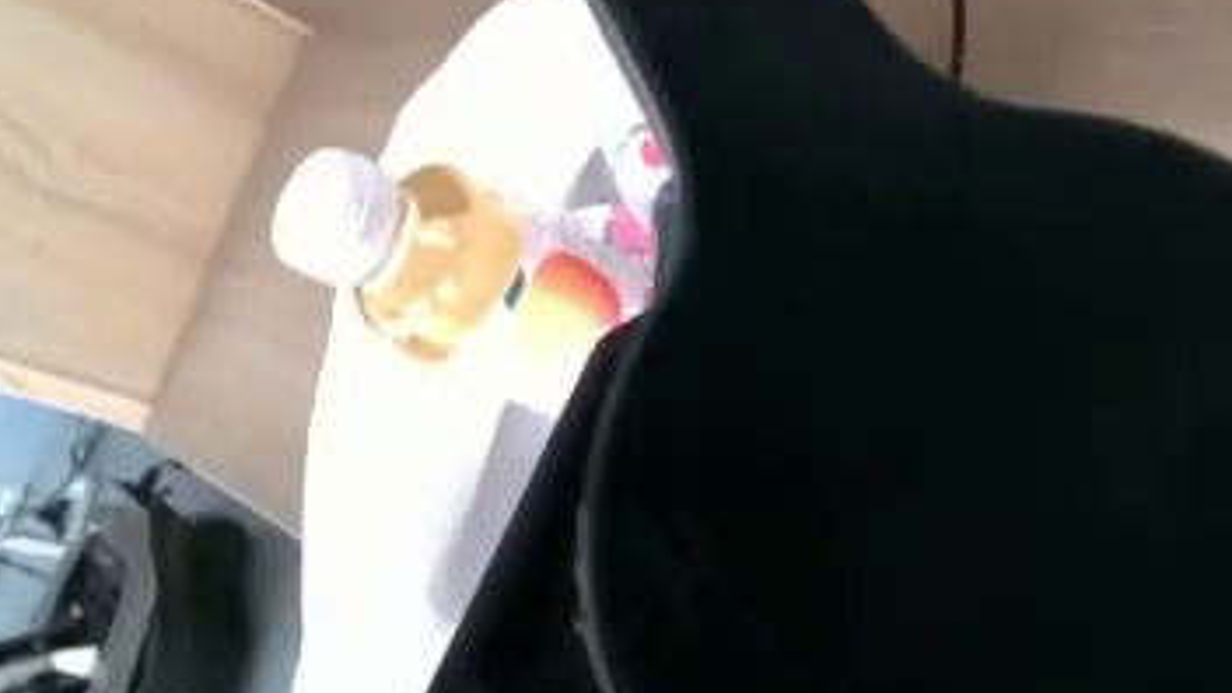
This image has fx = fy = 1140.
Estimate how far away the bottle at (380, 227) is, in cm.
35.5
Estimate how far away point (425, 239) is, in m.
0.370
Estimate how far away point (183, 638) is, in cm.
190.8
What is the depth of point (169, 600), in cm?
190.2
